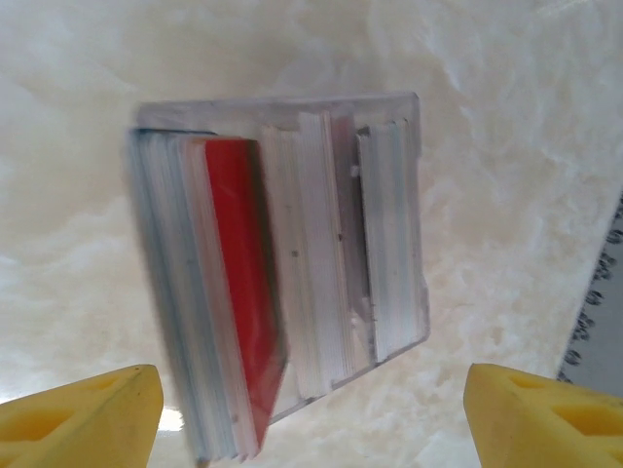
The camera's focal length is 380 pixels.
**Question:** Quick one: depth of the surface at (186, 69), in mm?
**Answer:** 153 mm.

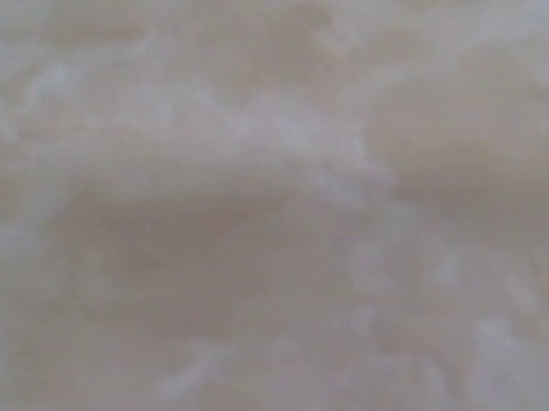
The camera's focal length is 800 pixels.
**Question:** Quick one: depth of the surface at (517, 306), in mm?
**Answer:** 174 mm.

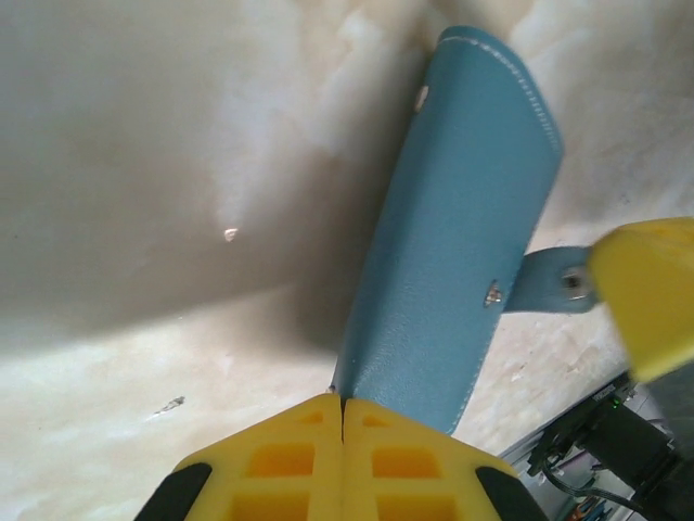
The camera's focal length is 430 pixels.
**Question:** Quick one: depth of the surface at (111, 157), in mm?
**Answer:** 75 mm.

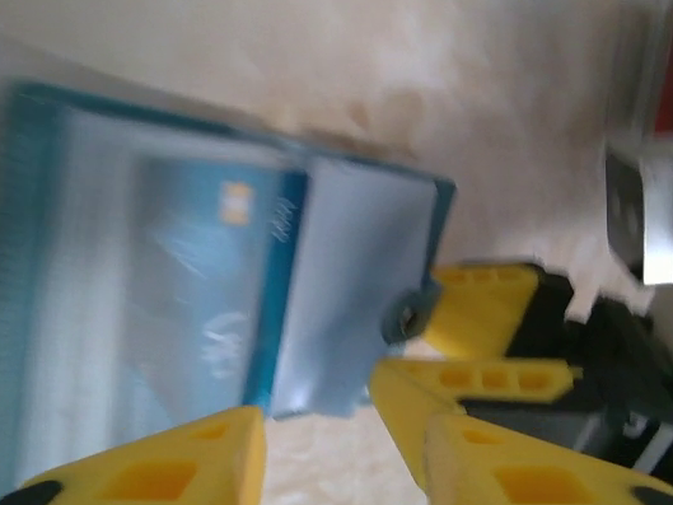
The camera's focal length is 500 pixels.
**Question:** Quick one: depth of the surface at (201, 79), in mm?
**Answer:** 136 mm.

